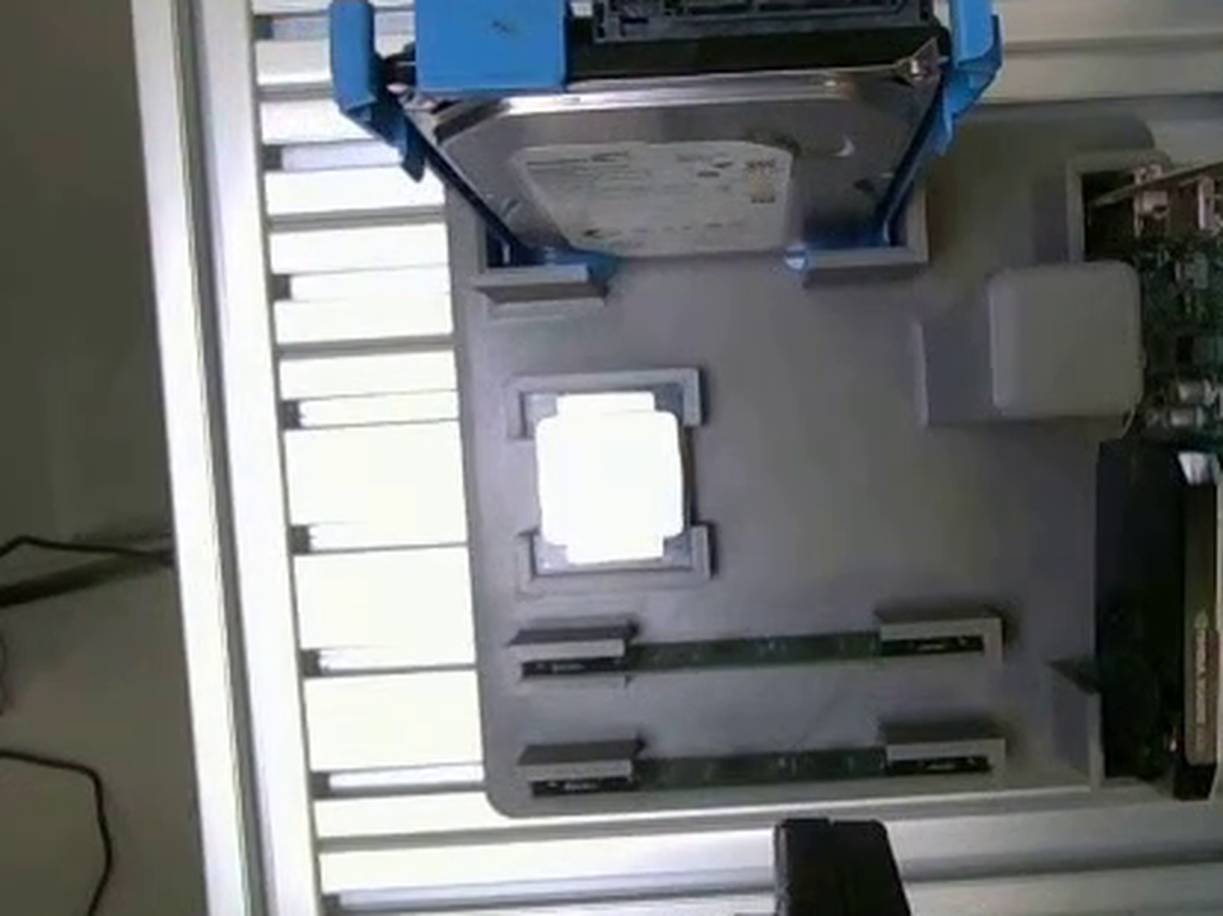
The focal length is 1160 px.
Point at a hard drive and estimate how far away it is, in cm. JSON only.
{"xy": [658, 125], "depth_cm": 22.2}
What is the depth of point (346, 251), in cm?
36.4
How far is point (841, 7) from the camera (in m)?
0.20
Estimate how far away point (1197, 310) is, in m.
0.29
